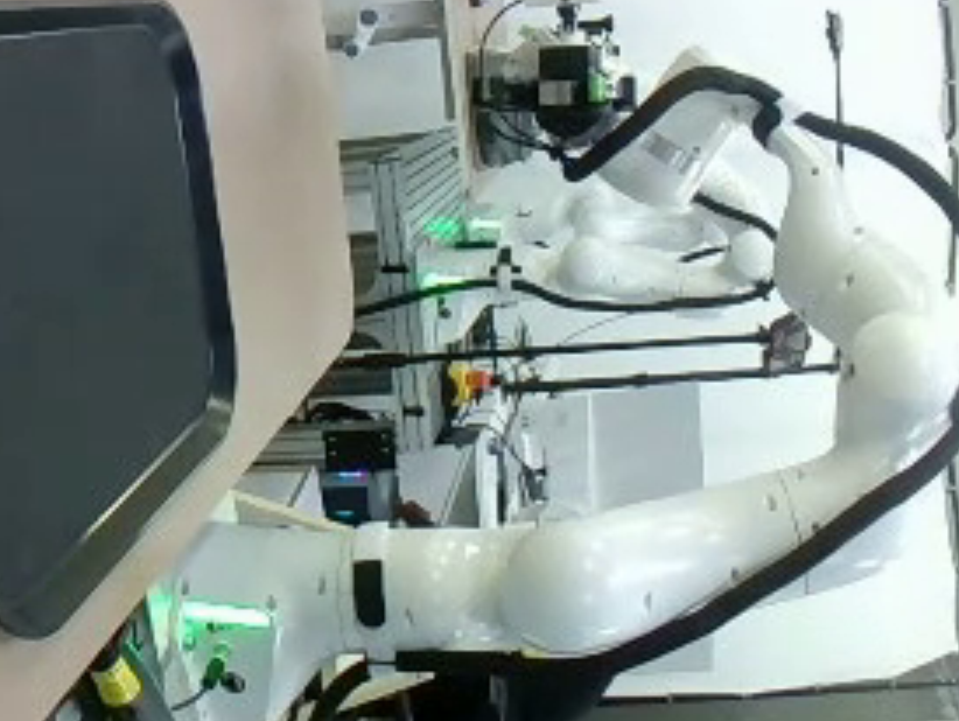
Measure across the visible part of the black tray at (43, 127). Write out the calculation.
Physical size ≈ 26.3 cm
Edges: (25, 5), (102, 574)
Size in pixels = √((102 − 25)² + (574 − 5)²) = 574 px
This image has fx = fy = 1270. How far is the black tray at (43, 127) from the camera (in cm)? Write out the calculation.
Distance from the camera = focal length × physical size ÷ size in pixels = 1270 × 26.3 ÷ 574 = 58.2 cm
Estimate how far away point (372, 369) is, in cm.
269.2
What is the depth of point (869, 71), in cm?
321.4
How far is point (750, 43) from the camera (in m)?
3.236
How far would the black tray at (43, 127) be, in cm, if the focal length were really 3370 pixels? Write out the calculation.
Distance from the camera = focal length × physical size ÷ size in pixels = 3370 × 26.3 ÷ 574 = 154.4 cm
